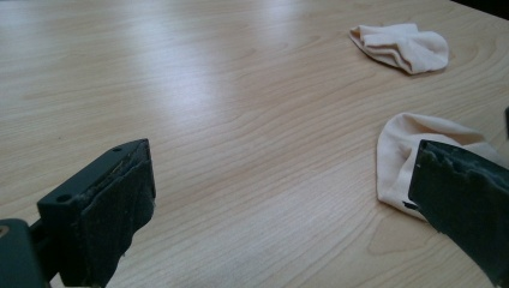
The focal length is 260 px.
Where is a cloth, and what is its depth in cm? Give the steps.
Pixel: (411, 49)
Opposite edges: (357, 26), (447, 63)
Apparent size = sqrt((447 - 357)**2 + (63 - 26)**2) = 97 px
Physical size ~ 10.4 cm
Depth = focal length * physical size / apparent size = 260 * 10.4 / 97 = 27.9 cm
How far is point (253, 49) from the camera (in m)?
0.287
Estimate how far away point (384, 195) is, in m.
0.157
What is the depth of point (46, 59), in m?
0.247
